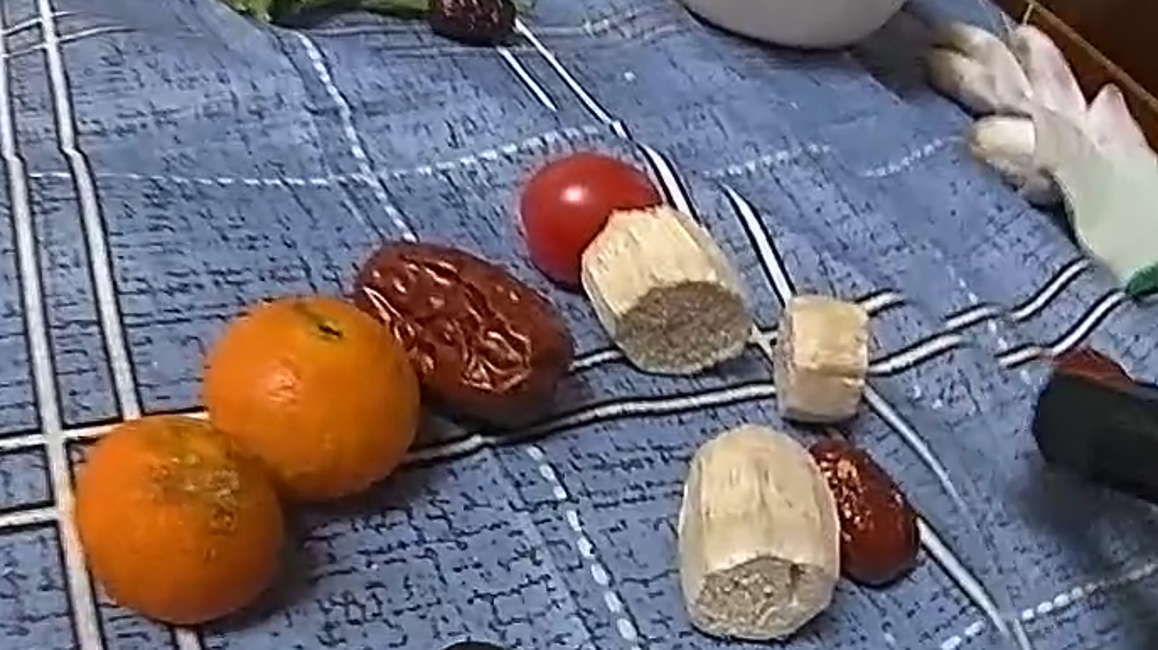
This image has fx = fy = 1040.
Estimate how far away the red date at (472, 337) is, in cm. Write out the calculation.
Actual span ≈ 4.5 cm
Endpoints: (363, 263), (553, 393)
Apparent span = √((553 − 363)² + (393 − 263)²) = 230 px
Distance = focal length × actual span ÷ apparent span = 1040 × 4.5 ÷ 230 = 20.3 cm
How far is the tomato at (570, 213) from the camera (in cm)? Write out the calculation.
Actual span ≈ 2.9 cm
Endpoints: (530, 252), (624, 163)
Apparent span = √((624 − 530)² + (252 − 163)²) = 129 px
Distance = focal length × actual span ÷ apparent span = 1040 × 2.9 ÷ 129 = 23.4 cm
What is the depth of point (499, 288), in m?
0.19
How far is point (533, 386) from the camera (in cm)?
18.5
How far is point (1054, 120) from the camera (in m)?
0.32
